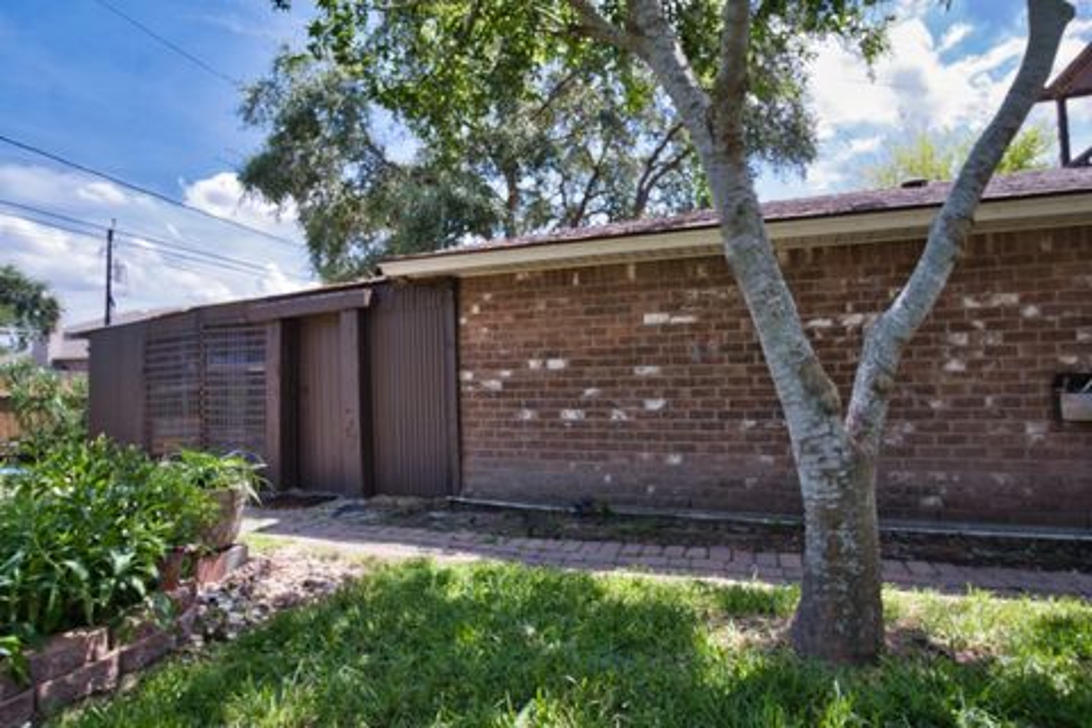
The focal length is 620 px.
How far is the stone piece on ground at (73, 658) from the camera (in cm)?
233.8
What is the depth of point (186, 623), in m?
2.90
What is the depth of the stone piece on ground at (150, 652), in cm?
265.4
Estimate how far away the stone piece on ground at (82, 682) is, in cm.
234.8
